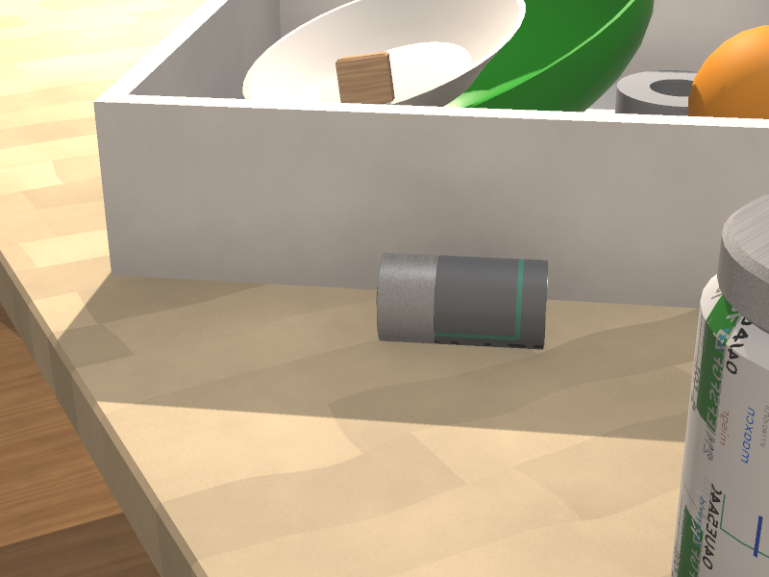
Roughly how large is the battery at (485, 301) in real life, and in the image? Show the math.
Actual size ≈ 6.1 cm
Opposite edges: (376, 296), (546, 304)
Apparent size = √((546 − 376)² + (304 − 296)²) = 170 px
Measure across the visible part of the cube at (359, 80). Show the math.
Actual size ≈ 2.3 cm
Opposite edges: (339, 83), (391, 76)
Apparent size = √((391 − 339)² + (83 − 76)²) = 52 px
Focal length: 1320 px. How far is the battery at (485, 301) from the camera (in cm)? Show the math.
Depth = focal length × actual size ÷ apparent size = 1320 × 6.1 ÷ 170 = 47.4 cm
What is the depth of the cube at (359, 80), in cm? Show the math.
Depth = focal length × actual size ÷ apparent size = 1320 × 2.3 ÷ 52 = 58.4 cm
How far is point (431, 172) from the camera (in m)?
0.51
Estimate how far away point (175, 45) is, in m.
0.59
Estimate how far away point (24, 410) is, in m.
1.74
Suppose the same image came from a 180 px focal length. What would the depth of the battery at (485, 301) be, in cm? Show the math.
Depth = focal length × actual size ÷ apparent size = 180 × 6.1 ÷ 170 = 6.5 cm
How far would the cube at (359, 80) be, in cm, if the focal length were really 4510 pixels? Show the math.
Depth = focal length × actual size ÷ apparent size = 4510 × 2.3 ÷ 52 = 199.5 cm
